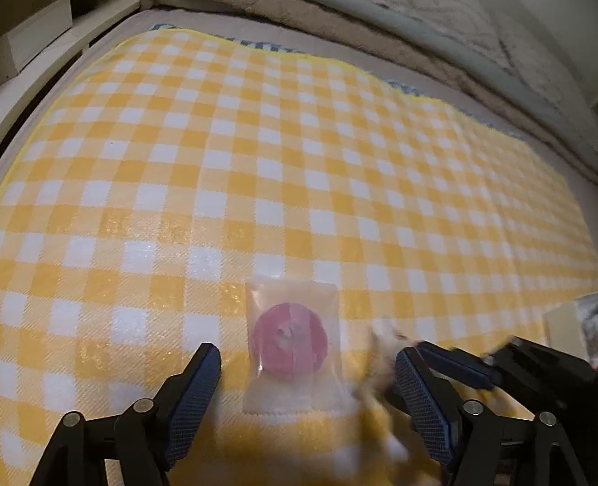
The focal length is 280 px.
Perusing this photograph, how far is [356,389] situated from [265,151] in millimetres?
192

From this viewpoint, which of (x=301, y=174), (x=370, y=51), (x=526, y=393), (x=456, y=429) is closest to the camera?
(x=456, y=429)

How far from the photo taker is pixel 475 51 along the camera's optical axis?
53.3 centimetres

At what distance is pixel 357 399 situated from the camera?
17.4cm

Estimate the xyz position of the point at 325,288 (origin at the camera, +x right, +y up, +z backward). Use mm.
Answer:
(18, -31, -197)

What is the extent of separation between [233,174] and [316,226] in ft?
0.248

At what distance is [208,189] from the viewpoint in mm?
214

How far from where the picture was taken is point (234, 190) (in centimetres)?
21.6

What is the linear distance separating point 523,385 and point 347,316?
13.7 cm

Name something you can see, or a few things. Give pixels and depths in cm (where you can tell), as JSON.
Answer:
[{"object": "round pink snack", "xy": [291, 346]}, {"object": "yellow checked cloth", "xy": [261, 162], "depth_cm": 22.7}]

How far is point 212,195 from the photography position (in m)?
0.212

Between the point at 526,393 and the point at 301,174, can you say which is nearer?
the point at 526,393

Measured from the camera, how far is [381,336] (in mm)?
190

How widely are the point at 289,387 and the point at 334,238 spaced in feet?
0.354

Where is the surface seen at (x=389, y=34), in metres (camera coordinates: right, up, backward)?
(0.184, 0.444, -0.482)

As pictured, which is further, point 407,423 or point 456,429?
point 407,423

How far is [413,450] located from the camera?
16.5cm

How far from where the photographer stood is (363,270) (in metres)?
0.205
